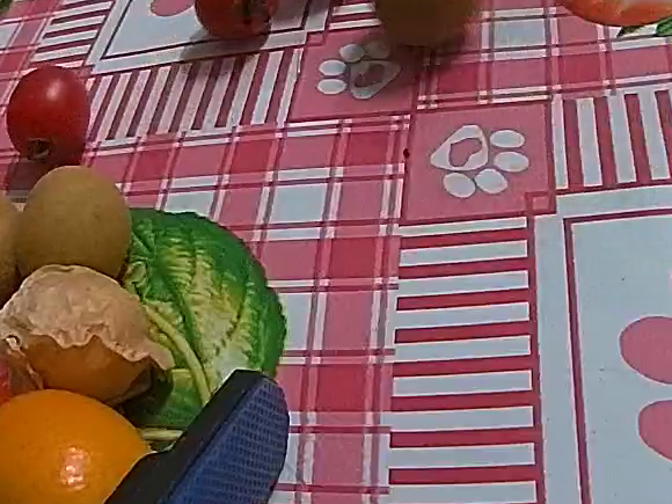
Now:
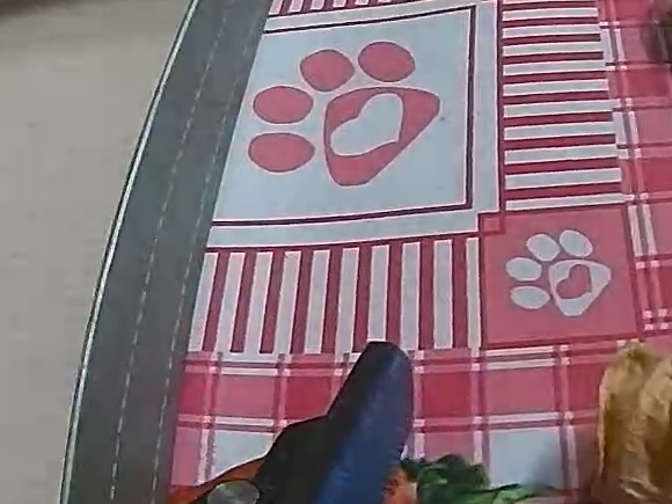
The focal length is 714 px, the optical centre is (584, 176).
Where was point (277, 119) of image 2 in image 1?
out of view
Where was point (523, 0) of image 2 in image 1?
out of view
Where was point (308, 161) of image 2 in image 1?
out of view
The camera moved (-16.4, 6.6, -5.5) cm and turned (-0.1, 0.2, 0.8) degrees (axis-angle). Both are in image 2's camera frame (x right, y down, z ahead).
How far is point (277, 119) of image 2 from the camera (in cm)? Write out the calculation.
In image 1: out of view, so can't triangulate
Estimated depth: about 16.0 cm
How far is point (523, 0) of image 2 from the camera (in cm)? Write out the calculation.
In image 1: out of view, so can't triangulate
Estimated depth: about 18.0 cm
